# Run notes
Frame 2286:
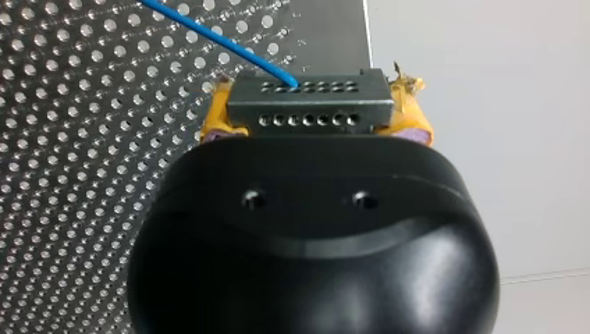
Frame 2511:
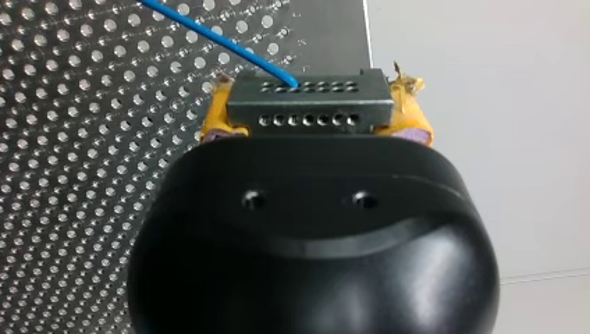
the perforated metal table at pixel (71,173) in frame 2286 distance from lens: 391 mm
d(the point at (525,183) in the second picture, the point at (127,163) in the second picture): 366 mm
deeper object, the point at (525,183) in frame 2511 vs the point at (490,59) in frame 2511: the point at (525,183) in frame 2511
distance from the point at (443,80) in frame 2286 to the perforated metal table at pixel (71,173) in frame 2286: 342 mm
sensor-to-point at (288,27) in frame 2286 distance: 321 mm
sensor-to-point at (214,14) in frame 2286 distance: 319 mm
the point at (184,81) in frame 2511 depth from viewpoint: 345 mm
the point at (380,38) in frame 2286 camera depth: 325 mm
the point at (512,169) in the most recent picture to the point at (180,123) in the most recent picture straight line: 300 mm
